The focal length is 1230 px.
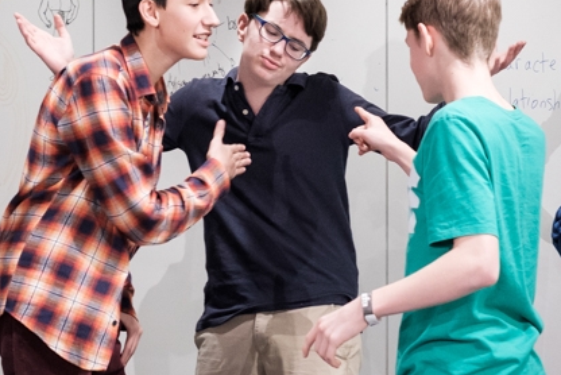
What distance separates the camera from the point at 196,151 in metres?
3.30

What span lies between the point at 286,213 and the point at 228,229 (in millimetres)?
156

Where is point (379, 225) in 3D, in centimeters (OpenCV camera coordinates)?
(30, 11, 376)

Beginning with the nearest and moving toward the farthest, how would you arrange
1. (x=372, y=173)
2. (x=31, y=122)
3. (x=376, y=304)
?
(x=376, y=304) < (x=372, y=173) < (x=31, y=122)

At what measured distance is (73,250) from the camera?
250cm

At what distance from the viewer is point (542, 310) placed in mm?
3489

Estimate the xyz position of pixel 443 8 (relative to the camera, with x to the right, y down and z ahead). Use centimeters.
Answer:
(30, -33, 229)

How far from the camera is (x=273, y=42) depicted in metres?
3.19

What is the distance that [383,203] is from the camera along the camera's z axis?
12.3 feet

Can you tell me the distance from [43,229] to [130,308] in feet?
1.12

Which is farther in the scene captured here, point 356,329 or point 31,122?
point 31,122

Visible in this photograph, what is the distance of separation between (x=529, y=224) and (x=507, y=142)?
0.17 meters

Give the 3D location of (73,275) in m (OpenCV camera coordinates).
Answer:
(-0.42, 0.18, 2.50)

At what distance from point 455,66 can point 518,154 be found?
8.0 inches

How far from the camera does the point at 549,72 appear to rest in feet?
11.2

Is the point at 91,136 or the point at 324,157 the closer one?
the point at 91,136

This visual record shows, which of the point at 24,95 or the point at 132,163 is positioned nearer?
the point at 132,163

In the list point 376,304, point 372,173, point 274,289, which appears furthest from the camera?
point 372,173

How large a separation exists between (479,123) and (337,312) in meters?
0.41

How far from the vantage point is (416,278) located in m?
2.10

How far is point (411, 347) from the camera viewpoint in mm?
2287

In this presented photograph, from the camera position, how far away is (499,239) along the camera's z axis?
2.21 metres

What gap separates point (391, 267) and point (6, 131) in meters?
1.66
